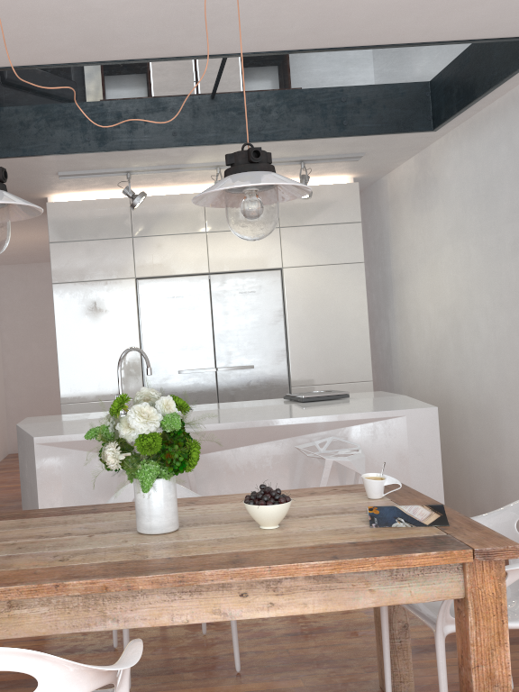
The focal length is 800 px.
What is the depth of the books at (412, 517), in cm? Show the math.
Edge pixels: (368, 517), (445, 515)
Physical size ≈ 23.3 cm
Apparent size = √((445 - 368)² + (517 - 515)²) = 77 px
Depth = focal length × physical size / apparent size = 800 × 23.3 / 77 = 242.1 cm
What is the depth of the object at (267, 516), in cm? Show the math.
Edge pixels: (244, 506), (291, 503)
Physical size ≈ 14.1 cm
Apparent size = √((291 - 244)² + (506 - 503)²) = 47 px
Depth = focal length × physical size / apparent size = 800 × 14.1 / 47 = 240.0 cm
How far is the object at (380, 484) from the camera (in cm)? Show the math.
Edge pixels: (363, 485), (402, 485)
Physical size ≈ 13.0 cm
Apparent size = 402 - 363 = 39 px
Depth = focal length × physical size / apparent size = 800 × 13.0 / 39 = 266.7 cm
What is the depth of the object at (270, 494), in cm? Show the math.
Edge pixels: (244, 500), (290, 498)
Physical size ≈ 14.1 cm
Apparent size = √((290 - 244)² + (500 - 498)²) = 46 px
Depth = focal length × physical size / apparent size = 800 × 14.1 / 46 = 245.2 cm
